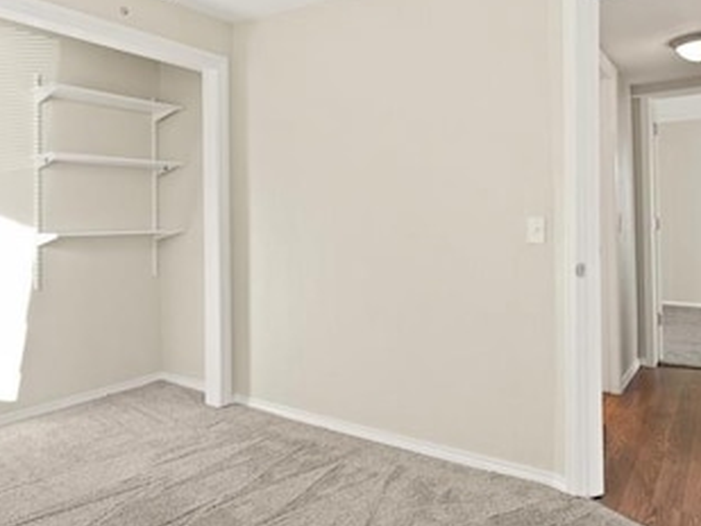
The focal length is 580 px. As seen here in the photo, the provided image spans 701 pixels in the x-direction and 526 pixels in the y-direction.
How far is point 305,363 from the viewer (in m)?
3.65

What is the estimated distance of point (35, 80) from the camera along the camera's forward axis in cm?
344

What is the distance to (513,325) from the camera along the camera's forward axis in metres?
2.89

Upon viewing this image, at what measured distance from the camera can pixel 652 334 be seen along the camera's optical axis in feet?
16.8

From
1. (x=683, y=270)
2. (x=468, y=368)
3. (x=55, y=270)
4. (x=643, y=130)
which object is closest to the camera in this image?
(x=468, y=368)

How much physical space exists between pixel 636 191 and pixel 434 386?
114 inches

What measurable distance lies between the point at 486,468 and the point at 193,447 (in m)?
1.51

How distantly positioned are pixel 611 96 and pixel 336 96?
224 cm

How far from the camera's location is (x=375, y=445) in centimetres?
328

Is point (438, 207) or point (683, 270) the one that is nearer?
point (438, 207)

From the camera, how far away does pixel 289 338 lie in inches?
146

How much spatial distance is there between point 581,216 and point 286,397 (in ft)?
6.83

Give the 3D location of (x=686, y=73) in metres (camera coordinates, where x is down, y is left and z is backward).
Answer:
(-1.57, -2.72, -4.88)

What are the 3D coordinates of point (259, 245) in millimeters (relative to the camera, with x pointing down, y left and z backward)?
(-122, 610, -3806)

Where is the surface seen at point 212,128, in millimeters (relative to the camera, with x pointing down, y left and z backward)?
(-887, 912, -3685)

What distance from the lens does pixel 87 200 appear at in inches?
151

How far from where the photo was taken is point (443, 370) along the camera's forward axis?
10.2ft

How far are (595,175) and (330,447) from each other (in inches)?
75.0

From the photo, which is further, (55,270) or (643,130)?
(643,130)

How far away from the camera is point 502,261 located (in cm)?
290

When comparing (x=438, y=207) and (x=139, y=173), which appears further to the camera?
(x=139, y=173)

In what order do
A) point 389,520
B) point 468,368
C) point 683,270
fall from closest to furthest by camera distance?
1. point 389,520
2. point 468,368
3. point 683,270

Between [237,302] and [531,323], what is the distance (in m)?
1.94
